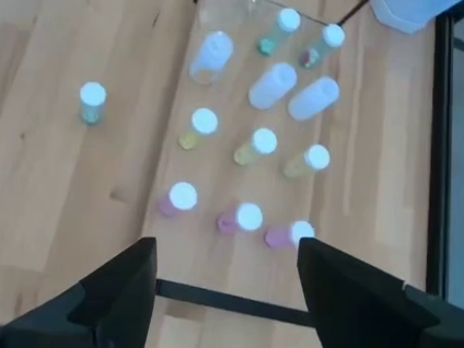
If you rotated the image a half turn, which side of the yellowish bottle @ (259, 147) would the pale greenish medicine bottle @ (92, 94) be on, left or right?

right

If the pale greenish medicine bottle @ (92, 94) got shoved away from the yellowish bottle @ (259, 147), would it move to the right from the camera's view?

no

